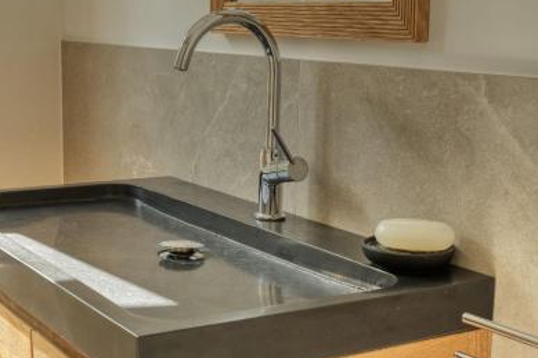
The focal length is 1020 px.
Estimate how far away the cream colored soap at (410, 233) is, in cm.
139.9
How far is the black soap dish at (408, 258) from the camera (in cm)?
139.8
